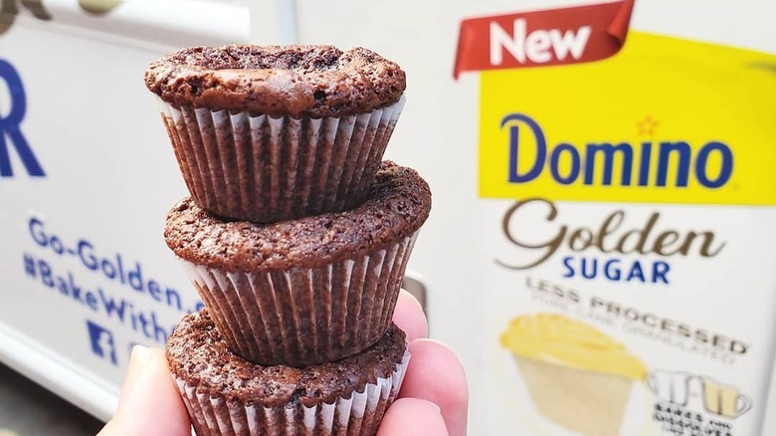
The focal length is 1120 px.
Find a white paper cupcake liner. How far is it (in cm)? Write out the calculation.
Position in the image: (277, 159)
Edge pixels: (179, 159), (380, 159)
Span in pixels = 380 - 179 = 201 px
True span ≈ 3.7 cm
Distance = focal length × true span / span in pixels = 1120 × 3.7 / 201 = 20.6 cm
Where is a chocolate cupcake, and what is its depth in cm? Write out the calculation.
Position in the image: (303, 273)
Edge pixels: (200, 295), (411, 247)
Span in pixels = √((411 - 200)² + (295 - 247)²) = 216 px
True span ≈ 4.2 cm
Distance = focal length × true span / span in pixels = 1120 × 4.2 / 216 = 21.8 cm
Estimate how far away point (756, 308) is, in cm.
27.1
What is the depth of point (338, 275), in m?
0.213
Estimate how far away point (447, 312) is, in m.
0.311
